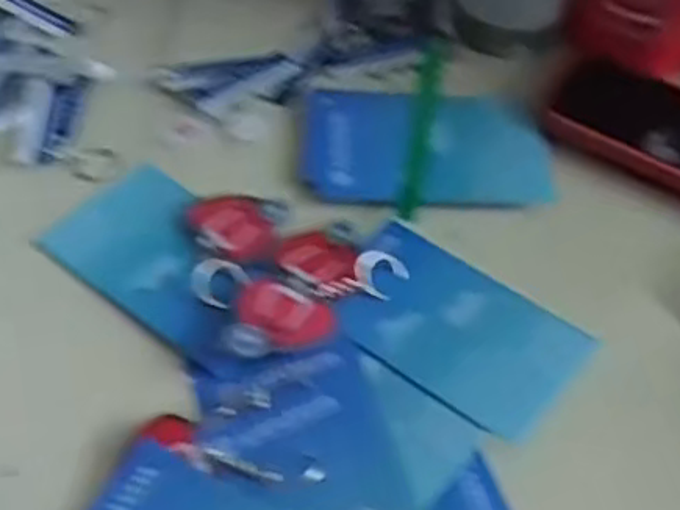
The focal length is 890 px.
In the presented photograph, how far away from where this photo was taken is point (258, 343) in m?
0.421

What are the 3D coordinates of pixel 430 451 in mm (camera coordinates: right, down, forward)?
(41, 88, 397)

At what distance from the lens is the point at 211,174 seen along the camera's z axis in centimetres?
51.4

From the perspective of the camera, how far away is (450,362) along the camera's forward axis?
43.1 centimetres

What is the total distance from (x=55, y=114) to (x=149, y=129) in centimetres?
5.8

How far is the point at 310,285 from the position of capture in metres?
0.459

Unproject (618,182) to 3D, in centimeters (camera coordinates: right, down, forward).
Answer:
(16.5, -4.3, 52.0)

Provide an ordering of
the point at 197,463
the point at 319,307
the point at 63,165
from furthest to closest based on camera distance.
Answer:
the point at 63,165, the point at 319,307, the point at 197,463

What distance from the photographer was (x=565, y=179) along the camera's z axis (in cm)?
52.9

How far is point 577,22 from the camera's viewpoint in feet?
1.952

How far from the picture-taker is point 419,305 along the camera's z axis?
0.457 metres

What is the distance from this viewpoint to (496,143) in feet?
1.769

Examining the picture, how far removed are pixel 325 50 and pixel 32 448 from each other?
30.5cm

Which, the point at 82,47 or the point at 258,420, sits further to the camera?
the point at 82,47

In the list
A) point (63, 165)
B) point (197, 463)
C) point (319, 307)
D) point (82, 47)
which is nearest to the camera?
point (197, 463)

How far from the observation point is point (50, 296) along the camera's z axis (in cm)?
48.5

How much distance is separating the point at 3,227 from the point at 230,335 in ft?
0.488

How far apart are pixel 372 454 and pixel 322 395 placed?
3.9 centimetres

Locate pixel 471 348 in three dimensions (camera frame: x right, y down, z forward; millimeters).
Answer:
(65, 46, 437)

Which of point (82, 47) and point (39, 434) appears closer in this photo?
point (39, 434)

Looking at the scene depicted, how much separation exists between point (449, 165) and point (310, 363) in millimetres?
160

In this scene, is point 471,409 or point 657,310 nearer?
point 471,409

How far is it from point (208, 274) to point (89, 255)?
0.067 meters
